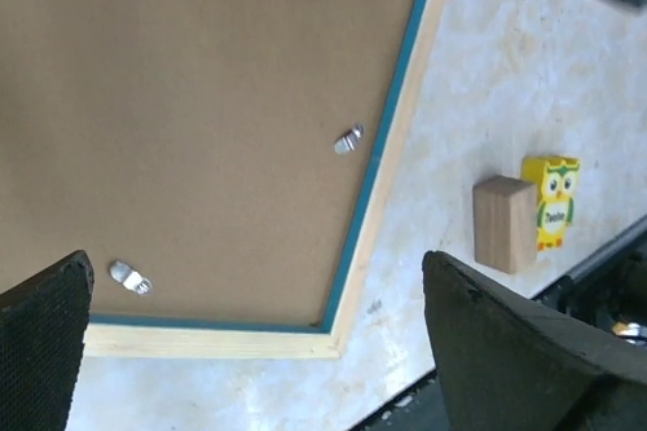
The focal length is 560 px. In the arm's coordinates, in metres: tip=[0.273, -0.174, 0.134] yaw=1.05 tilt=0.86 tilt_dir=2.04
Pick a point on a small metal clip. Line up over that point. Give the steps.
Small metal clip: at (122, 272)
Going straight down, the gripper lands at: (117, 196)
Gap right in the picture ≈ 0.002 m
Gap up in the picture ≈ -0.035 m
Picture right, in the arm's axes = (cos(yaw), sin(yaw)) = (cos(1.05), sin(1.05)) = (0.498, 0.867)
Picture up, in the arm's axes = (-sin(yaw), cos(yaw)) = (-0.867, 0.498)
Move = gap right · picture right + gap up · picture up = 0.002 · (0.498, 0.867) + (-0.035) · (-0.867, 0.498) = (0.031, -0.016) m
Target = tip + move = (0.273, -0.174) + (0.031, -0.016) = (0.304, -0.190) m
Distance to move = √(0.031² + (-0.016)²) = 0.035 m
Lined up to begin with (within 0.02 m)? 0.035 ≥ 0.02, so no
